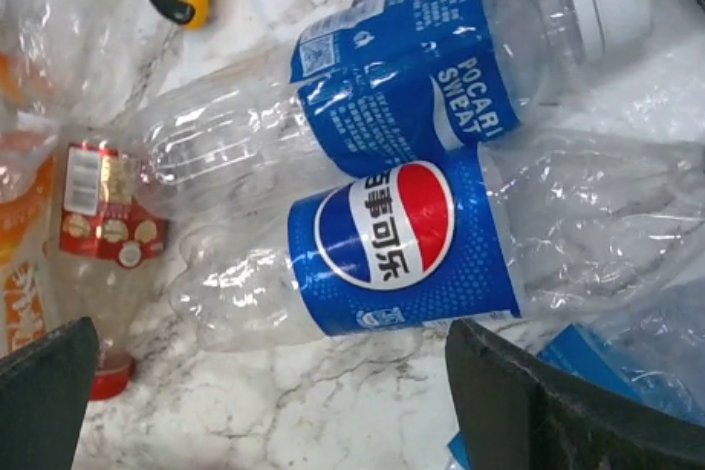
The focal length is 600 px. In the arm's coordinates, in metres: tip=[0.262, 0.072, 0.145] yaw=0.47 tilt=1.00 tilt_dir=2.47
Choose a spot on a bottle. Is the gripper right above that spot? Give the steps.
Bottle: pixel (435, 66)
Spot straight below the gripper: (405, 310)
Gap right in the image: about 0.019 m
Gap up in the image: about 0.082 m
Image right, in the arm's axes = (cos(yaw), sin(yaw)) = (cos(0.47), sin(0.47)) = (0.892, 0.453)
Image up, in the arm's axes = (-sin(yaw), cos(yaw)) = (-0.453, 0.892)
Move = gap right * image right + gap up * image up = 0.019 * (0.892, 0.453) + 0.082 * (-0.453, 0.892) = (-0.020, 0.082) m
Target = tip + move = (0.262, 0.072) + (-0.020, 0.082) = (0.242, 0.154) m
Distance to move = sqrt((-0.020)^2 + 0.082^2) = 0.084 m
Lined up (within 0.02 m)? 0.084 >= 0.02, so no
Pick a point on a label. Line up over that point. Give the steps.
Label: pixel (398, 74)
Spot straight below the gripper: (405, 310)
Gap right in the image: about 0.007 m
Gap up in the image: about 0.080 m
Image right, in the arm's axes = (cos(yaw), sin(yaw)) = (cos(0.47), sin(0.47)) = (0.892, 0.453)
Image up, in the arm's axes = (-sin(yaw), cos(yaw)) = (-0.453, 0.892)
Move = gap right * image right + gap up * image up = 0.007 * (0.892, 0.453) + 0.080 * (-0.453, 0.892) = (-0.030, 0.075) m
Target = tip + move = (0.262, 0.072) + (-0.030, 0.075) = (0.232, 0.147) m
Distance to move = sqrt((-0.030)^2 + 0.075^2) = 0.081 m
Already lined up (within 0.02 m)? 0.081 >= 0.02, so no
